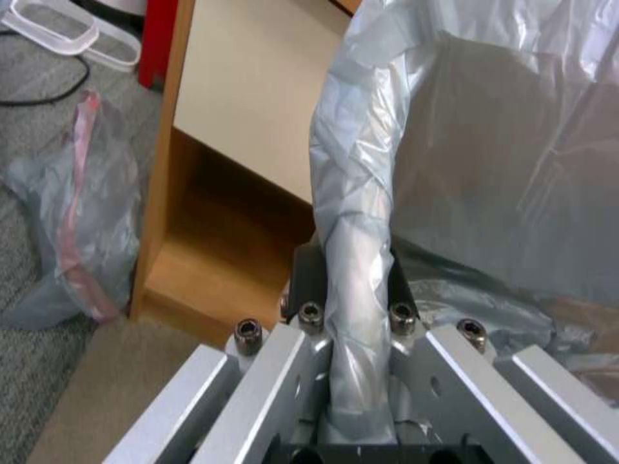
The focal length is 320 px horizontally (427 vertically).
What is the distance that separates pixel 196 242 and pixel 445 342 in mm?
488

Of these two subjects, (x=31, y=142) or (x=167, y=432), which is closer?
(x=167, y=432)

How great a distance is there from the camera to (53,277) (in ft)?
1.181

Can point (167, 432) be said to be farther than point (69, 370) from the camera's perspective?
No

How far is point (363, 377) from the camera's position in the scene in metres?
0.089

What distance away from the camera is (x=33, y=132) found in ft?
1.827

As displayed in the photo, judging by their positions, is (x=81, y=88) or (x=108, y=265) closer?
(x=108, y=265)

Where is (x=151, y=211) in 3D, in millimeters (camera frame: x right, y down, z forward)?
(-186, -17, 371)

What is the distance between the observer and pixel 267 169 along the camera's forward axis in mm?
337

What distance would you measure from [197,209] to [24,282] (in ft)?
0.805

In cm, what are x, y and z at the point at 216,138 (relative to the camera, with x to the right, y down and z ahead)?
(-9.4, -7.1, 32.2)

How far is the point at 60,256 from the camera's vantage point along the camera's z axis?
0.349 m

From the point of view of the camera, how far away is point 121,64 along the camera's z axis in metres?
0.763

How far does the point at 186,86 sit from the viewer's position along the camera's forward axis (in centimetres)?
29.6

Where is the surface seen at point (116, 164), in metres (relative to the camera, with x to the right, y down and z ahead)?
(-0.270, -0.070, 0.439)

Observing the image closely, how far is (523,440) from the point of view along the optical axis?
0.199ft

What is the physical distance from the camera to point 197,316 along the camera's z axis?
1.528ft

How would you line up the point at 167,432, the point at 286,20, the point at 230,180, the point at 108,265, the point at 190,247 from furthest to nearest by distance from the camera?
1. the point at 230,180
2. the point at 190,247
3. the point at 108,265
4. the point at 286,20
5. the point at 167,432

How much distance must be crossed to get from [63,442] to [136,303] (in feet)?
0.463

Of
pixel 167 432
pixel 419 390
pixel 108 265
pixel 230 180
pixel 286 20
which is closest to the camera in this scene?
pixel 167 432

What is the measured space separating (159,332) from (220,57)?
0.337 metres

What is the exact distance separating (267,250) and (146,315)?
0.215 metres

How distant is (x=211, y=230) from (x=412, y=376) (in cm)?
49.7
